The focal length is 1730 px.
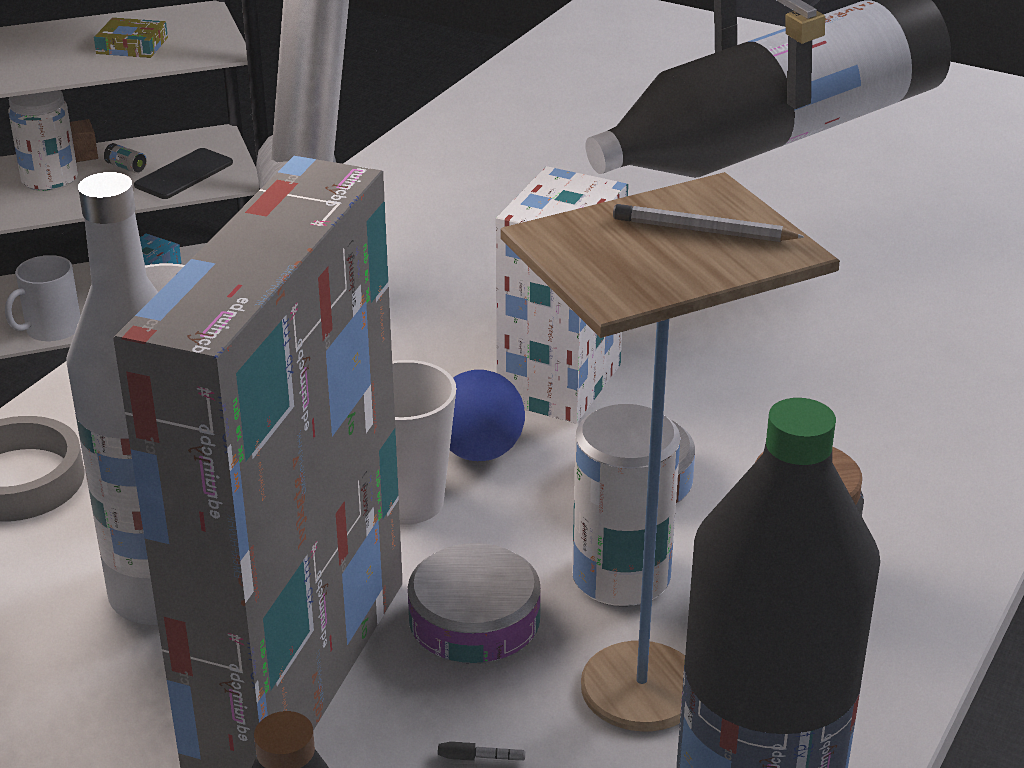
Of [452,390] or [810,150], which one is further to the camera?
[810,150]

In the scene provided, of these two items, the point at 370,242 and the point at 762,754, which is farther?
the point at 370,242

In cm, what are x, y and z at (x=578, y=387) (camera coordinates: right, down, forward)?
(4.9, 0.3, 128.4)

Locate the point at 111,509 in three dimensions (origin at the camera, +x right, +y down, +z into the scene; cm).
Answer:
(-24.8, 7.8, 107.0)

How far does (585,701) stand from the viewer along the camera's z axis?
3.475ft

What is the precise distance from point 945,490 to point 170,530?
594 mm

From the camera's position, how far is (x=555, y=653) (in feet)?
3.60

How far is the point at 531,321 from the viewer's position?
1.27 metres

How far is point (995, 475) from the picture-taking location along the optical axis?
125.0 centimetres

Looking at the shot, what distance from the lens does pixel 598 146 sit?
132.4cm

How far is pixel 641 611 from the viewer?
1.03m

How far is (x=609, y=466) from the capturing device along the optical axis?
1067mm

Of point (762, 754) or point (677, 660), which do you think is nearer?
point (762, 754)

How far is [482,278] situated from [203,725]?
59.6 centimetres

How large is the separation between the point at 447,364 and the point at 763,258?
0.53 metres

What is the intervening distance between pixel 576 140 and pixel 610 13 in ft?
1.06

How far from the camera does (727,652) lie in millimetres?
814
